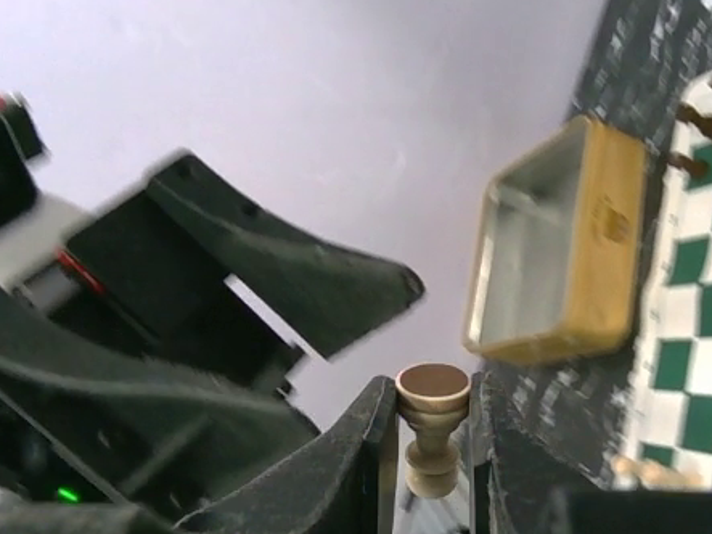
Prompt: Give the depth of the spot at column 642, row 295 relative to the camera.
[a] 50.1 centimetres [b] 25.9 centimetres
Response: a

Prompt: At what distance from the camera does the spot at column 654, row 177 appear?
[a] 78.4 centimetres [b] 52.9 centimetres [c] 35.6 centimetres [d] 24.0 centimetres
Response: b

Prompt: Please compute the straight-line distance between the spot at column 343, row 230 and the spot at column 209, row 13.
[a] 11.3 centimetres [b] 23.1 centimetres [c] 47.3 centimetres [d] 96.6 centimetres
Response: b

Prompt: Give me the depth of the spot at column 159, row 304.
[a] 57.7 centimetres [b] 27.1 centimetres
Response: b

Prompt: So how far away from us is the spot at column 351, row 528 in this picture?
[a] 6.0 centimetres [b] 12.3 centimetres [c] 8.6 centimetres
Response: c

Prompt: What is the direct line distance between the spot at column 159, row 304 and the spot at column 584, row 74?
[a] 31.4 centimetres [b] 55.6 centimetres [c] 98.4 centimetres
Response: b

